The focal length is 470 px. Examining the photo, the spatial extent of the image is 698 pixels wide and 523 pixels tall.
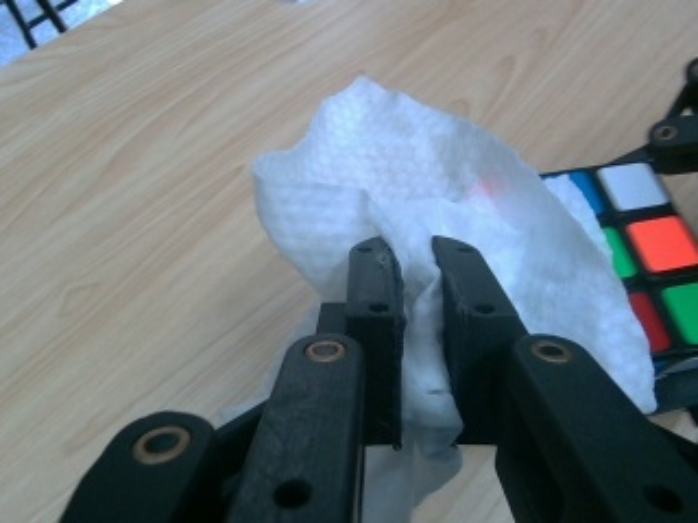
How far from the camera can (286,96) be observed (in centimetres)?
28.1

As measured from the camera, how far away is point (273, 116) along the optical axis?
273 mm

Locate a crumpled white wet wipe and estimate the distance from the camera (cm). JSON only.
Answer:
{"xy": [450, 229], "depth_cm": 10.2}

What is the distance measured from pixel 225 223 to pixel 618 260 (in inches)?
7.01

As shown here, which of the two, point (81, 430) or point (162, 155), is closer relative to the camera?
point (81, 430)

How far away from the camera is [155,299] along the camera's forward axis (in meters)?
0.219

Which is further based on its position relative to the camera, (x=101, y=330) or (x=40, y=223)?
(x=40, y=223)

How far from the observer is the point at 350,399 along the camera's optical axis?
0.060 meters

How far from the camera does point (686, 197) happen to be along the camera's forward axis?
0.226 m

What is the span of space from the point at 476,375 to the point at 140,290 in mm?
186

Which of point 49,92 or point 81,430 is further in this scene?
point 49,92

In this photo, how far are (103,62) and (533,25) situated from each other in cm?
28.0

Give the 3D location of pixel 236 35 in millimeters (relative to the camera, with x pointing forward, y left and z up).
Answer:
(314, 74, 150)

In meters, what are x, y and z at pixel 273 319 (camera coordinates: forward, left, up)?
(0.209, 0.033, -0.025)

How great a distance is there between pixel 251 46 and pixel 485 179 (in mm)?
254

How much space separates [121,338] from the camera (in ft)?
0.690

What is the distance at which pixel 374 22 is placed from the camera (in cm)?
31.1

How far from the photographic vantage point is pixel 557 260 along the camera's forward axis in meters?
0.095
